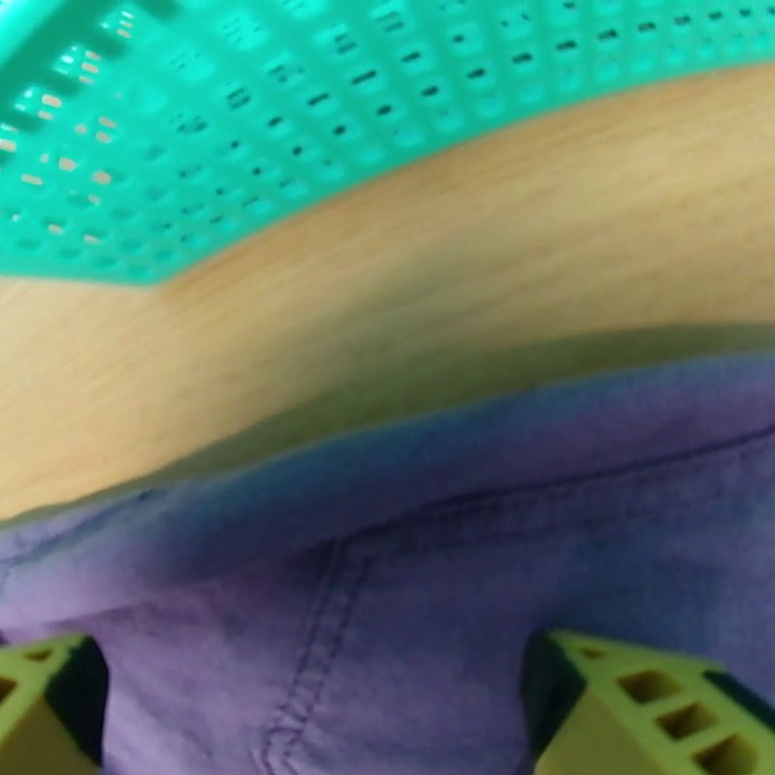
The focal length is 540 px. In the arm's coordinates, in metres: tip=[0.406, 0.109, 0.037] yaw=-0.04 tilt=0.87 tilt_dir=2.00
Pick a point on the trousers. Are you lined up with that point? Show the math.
Trousers: pixel (457, 562)
Going straight down, the gripper lands at: (377, 649)
Gap right in the picture ≈ 0.019 m
Gap up in the picture ≈ 0.020 m
Picture right, in the arm's axes = (cos(yaw), sin(yaw)) = (cos(-0.04), sin(-0.04)) = (0.999, -0.040)
Picture up, in the arm's axes = (-sin(yaw), cos(yaw)) = (0.040, 0.999)
Move = gap right * picture right + gap up * picture up = 0.019 * (0.999, -0.040) + 0.020 * (0.040, 0.999) = (0.020, 0.019) m
Target = tip + move = (0.406, 0.109) + (0.020, 0.019) = (0.426, 0.128) m
Distance to move = sqrt(0.020^2 + 0.019^2) = 0.028 m
Lined up (within 0.02 m)? 0.028 >= 0.02, so no
